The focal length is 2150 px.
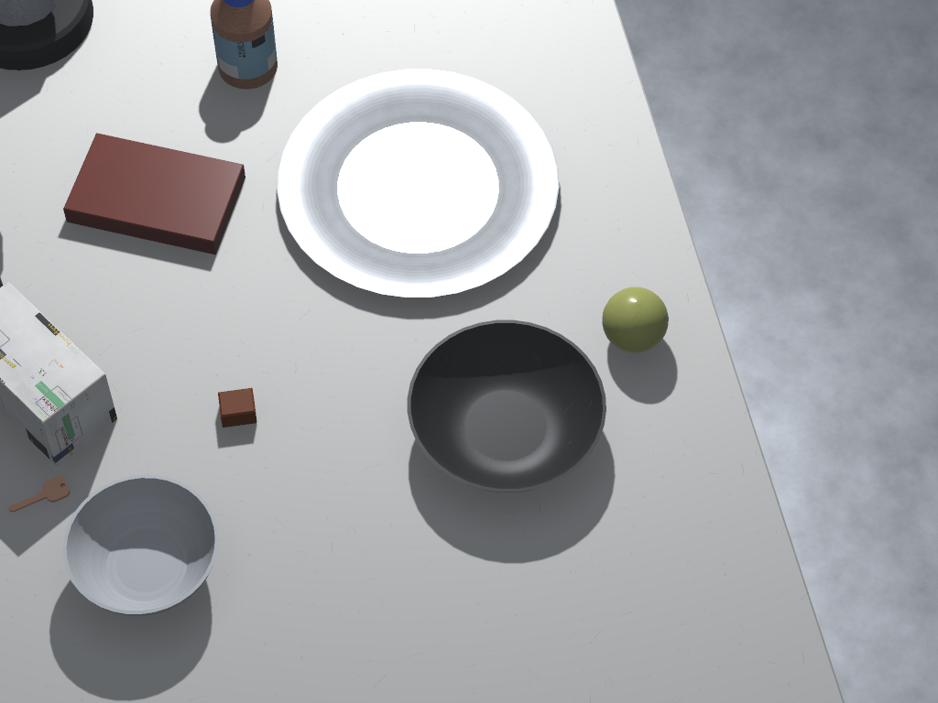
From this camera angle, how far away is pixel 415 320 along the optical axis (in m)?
1.875

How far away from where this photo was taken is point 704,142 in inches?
108.67

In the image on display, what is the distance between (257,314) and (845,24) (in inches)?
49.89

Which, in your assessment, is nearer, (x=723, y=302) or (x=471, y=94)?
(x=471, y=94)

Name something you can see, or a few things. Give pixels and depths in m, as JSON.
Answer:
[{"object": "box", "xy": [155, 193], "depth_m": 1.917}, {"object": "key", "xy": [48, 492], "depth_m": 1.781}]

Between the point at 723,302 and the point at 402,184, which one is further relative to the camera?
the point at 723,302

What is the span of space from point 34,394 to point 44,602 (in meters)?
0.169

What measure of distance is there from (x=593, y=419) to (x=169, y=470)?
356 mm

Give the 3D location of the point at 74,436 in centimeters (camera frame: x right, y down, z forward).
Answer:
(-32.7, 7.0, 178.5)

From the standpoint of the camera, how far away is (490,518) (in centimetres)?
177.5

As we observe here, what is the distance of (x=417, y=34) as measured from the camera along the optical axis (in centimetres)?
204.3

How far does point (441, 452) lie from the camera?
1.788 meters

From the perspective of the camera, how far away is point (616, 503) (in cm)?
178.3

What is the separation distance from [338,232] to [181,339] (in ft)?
0.557

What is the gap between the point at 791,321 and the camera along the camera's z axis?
261.9cm

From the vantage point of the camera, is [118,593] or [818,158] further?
[818,158]

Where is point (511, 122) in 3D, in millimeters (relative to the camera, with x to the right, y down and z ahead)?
(39, -210, 1973)

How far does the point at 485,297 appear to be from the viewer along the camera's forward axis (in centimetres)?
188.9
